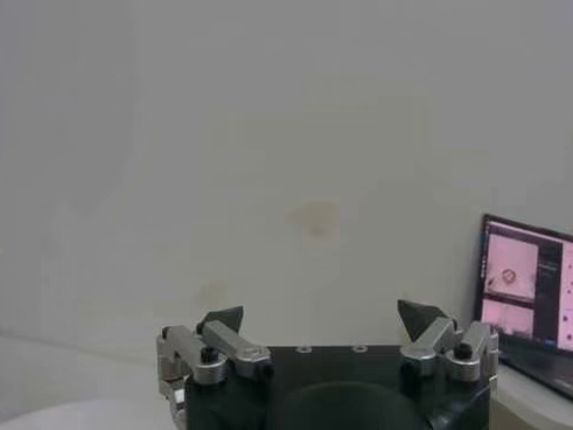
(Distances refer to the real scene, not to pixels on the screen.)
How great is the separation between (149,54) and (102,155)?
20.8 cm

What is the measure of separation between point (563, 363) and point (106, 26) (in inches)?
39.63

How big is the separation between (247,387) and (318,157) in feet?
2.020

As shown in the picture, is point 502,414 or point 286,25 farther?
point 286,25

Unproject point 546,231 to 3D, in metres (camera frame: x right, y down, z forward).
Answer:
(0.526, 0.034, 0.746)

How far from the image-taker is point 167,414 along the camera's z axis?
498 mm

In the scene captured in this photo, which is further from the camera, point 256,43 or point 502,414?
point 256,43

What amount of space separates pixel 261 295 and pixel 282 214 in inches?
6.04

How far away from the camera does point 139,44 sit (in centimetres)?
72.7

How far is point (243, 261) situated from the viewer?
27.96 inches

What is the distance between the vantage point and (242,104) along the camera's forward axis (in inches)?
28.49

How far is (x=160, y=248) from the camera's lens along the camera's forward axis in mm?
701

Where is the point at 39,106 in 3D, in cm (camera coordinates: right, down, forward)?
(-43.9, -19.2, 70.4)

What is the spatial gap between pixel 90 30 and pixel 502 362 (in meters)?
0.914

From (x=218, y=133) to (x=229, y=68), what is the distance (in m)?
0.125

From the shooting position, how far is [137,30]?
727 mm

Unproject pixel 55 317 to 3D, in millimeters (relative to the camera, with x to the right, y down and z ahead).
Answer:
(-401, 178, 681)

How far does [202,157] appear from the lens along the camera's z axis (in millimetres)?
714

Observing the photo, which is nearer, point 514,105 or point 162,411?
point 162,411

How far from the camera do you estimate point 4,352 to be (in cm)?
61.3

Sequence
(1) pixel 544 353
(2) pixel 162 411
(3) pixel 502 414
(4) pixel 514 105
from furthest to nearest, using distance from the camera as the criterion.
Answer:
(4) pixel 514 105, (1) pixel 544 353, (2) pixel 162 411, (3) pixel 502 414

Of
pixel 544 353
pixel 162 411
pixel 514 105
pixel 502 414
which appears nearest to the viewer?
pixel 502 414

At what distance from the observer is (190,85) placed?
724 millimetres
